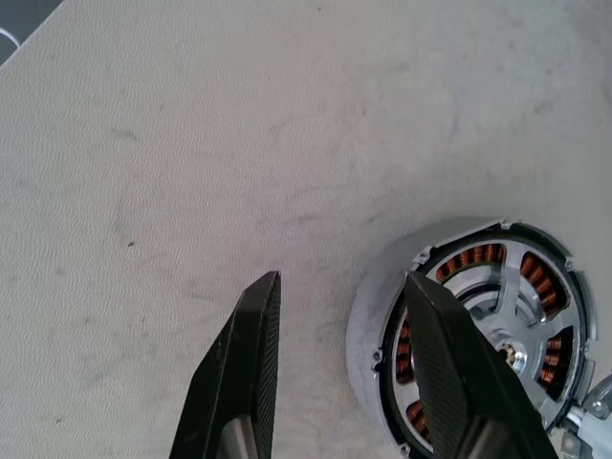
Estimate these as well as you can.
What's the straight distance from the spoked rotor seen at [507, 330] over to the spot at pixel [410, 192]? Approx. 5.7 centimeters
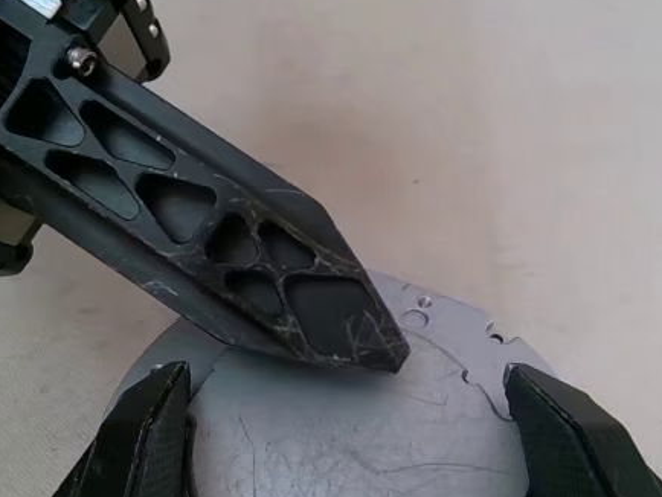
What's the straight distance from the spot at pixel [522, 366] over to the spot at pixel [176, 412]? Approx. 5.6 centimeters
